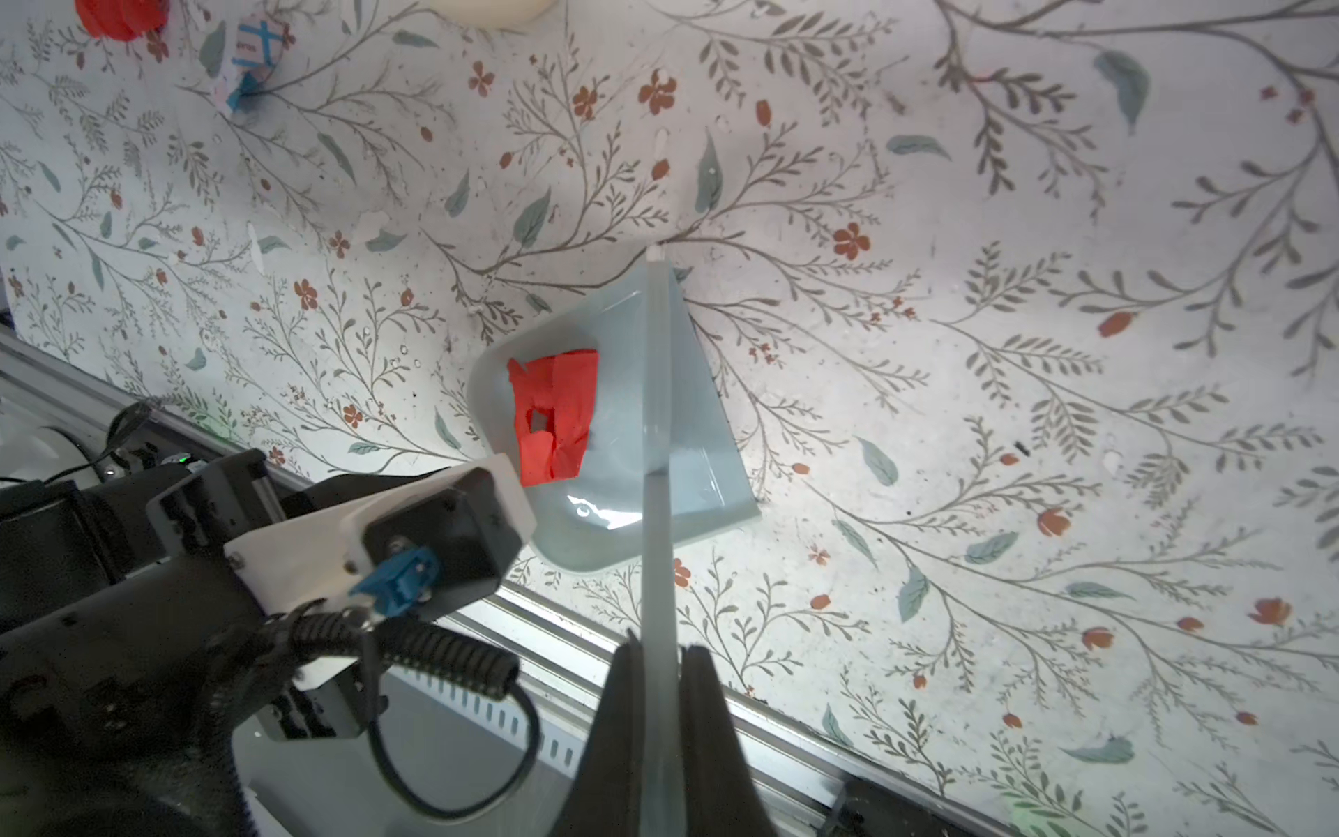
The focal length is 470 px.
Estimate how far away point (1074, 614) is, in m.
0.210
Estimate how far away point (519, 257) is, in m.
0.250
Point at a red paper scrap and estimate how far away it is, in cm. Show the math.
Pixel: (555, 381)
Opposite edges: (552, 356), (566, 479)
Apparent size = sqrt((566 - 552)^2 + (479 - 356)^2) = 124 px
True size: about 5.9 cm
Distance = focal length * true size / apparent size = 470 * 5.9 / 124 = 22.4 cm
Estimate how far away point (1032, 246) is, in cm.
18.1
